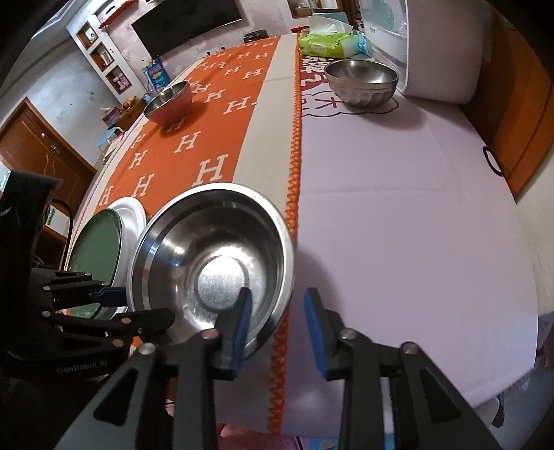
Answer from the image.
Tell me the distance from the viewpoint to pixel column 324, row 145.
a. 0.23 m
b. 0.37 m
a.
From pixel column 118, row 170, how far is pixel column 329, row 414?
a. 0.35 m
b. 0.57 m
b.
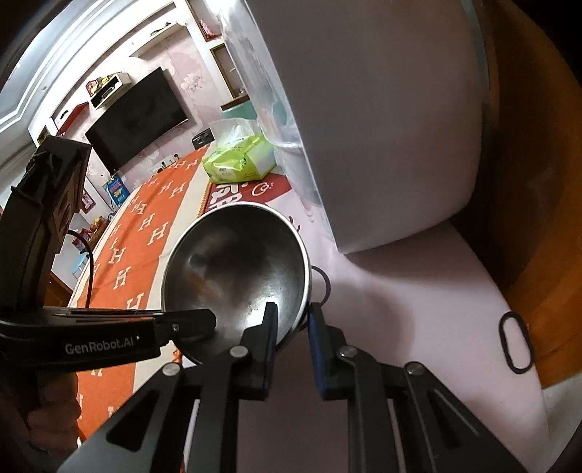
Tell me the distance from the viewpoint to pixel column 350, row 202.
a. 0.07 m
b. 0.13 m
b.
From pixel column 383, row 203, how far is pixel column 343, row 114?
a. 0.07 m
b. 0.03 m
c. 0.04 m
a.
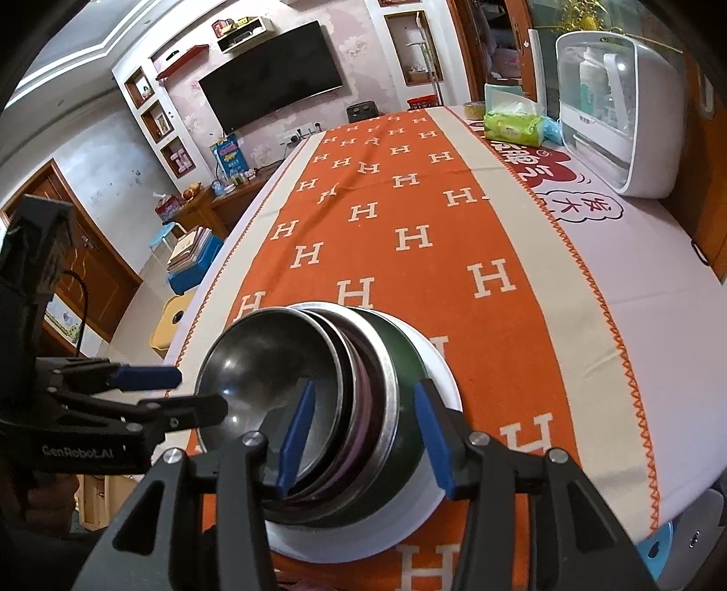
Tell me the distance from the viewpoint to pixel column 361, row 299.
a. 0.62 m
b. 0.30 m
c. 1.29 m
b.
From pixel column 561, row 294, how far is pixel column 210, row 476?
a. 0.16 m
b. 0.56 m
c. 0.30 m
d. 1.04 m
c.
